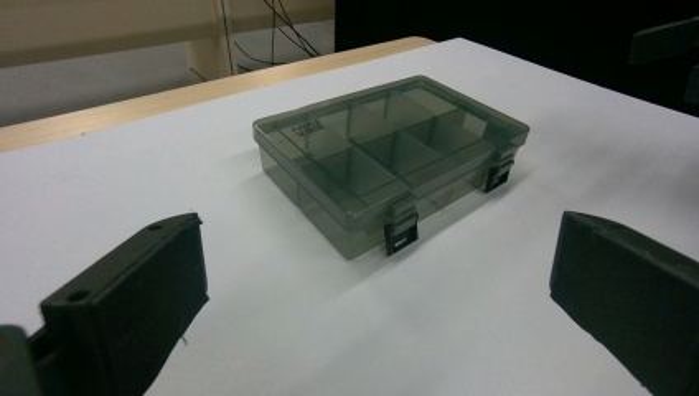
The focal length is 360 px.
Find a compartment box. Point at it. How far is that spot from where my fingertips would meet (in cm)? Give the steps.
Where the fingertips would meet: pixel (379, 222), depth ≈ 11.4 cm
Compartment box: pixel (333, 160), depth ≈ 25.7 cm
Forward = object depth − fingertip depth = 25.7 − 11.4 = 14.3 cm
Right of the fingertips ≈ -2.1 cm
Down from the fingertips ≈ -3.4 cm
Total distance = √(forward² + right² + down²) = √(14.3² + (-2.1)² + (-3.4)²) = 14.8 cm
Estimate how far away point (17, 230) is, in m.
0.244
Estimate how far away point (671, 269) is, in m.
0.062
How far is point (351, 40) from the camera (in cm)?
146.0
